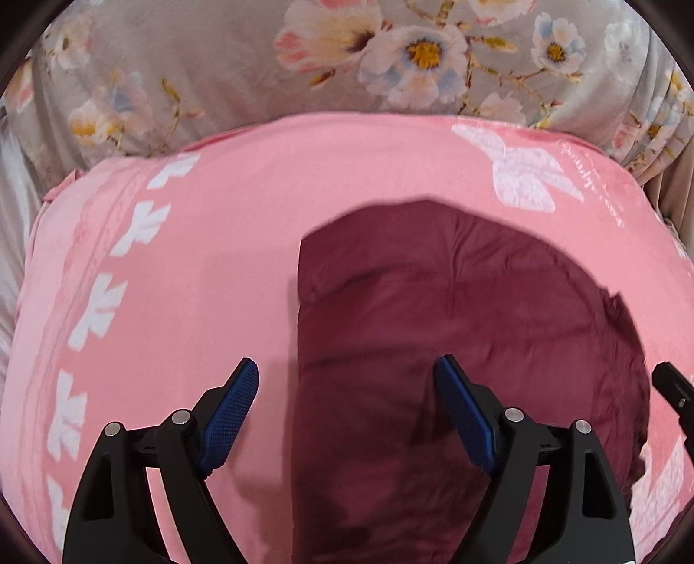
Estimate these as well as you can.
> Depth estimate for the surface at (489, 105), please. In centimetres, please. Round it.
41 cm.
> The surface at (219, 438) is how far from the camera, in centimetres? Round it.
7 cm.
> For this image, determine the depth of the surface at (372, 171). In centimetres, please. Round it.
34 cm.
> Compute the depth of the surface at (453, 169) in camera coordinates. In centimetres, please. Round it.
34 cm.
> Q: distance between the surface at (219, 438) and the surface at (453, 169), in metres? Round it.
0.40 m.
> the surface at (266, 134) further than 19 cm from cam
Yes.
